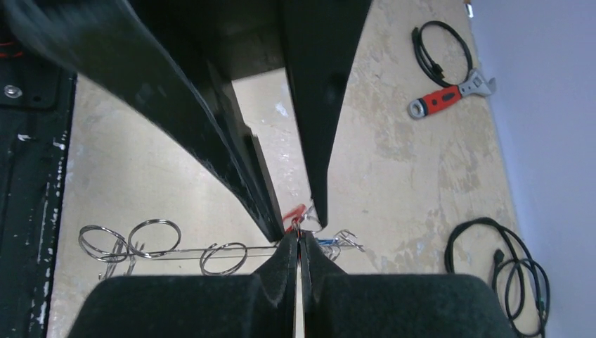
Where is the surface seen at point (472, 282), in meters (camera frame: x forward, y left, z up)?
(0.033, -0.018, -0.012)

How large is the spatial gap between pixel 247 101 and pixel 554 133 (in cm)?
54.9

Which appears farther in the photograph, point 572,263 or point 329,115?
point 572,263

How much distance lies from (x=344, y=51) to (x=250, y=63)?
0.051 metres

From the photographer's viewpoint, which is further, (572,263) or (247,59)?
(572,263)

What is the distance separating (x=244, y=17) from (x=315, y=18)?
2.9 cm

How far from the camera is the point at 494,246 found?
533mm

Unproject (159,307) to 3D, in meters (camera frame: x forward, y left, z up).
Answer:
(0.031, 0.015, -0.014)

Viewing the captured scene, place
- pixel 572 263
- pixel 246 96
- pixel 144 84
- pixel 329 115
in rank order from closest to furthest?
1. pixel 144 84
2. pixel 329 115
3. pixel 246 96
4. pixel 572 263

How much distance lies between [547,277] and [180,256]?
2.057 ft

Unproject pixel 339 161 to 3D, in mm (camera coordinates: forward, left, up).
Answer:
(457, -54, 17)

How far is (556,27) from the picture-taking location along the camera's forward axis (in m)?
0.549

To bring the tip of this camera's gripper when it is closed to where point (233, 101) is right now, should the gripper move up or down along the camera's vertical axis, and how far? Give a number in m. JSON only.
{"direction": "up", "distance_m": 0.054}

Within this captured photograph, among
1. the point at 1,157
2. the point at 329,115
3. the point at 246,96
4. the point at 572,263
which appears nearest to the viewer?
the point at 329,115

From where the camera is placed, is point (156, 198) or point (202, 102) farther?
point (156, 198)

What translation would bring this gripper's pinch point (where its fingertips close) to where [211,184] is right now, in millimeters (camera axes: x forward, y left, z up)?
(232, 112, 12)

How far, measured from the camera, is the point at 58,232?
1.017 ft

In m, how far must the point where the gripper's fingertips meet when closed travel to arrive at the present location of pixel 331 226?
0.285

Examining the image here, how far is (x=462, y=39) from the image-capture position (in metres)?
0.644

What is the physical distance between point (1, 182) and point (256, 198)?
0.334 m

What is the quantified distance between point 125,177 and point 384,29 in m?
0.500

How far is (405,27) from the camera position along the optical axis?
1.942 feet

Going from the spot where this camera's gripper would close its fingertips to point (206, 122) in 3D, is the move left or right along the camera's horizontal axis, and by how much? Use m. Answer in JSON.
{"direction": "left", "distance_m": 0.027}

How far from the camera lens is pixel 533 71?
1.904 ft

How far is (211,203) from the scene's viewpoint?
0.374 meters

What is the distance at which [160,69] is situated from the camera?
0.072 metres

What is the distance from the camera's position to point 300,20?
6.8cm
